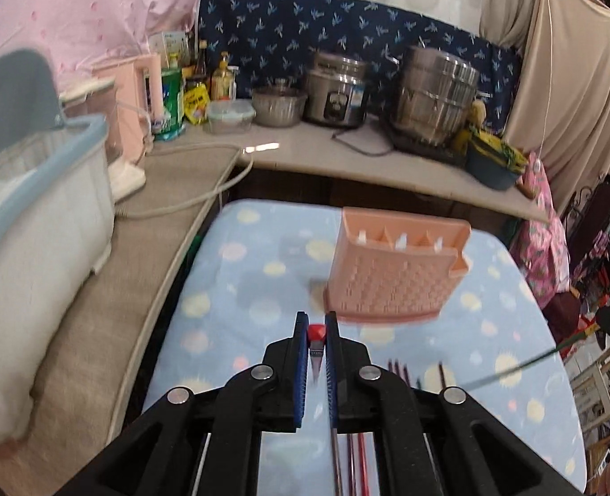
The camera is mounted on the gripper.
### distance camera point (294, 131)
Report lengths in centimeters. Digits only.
81.5

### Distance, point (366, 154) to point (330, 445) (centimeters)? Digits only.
72.0

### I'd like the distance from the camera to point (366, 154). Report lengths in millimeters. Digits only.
750

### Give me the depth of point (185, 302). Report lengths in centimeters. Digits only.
36.5

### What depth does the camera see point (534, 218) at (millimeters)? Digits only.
689

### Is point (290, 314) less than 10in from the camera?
no

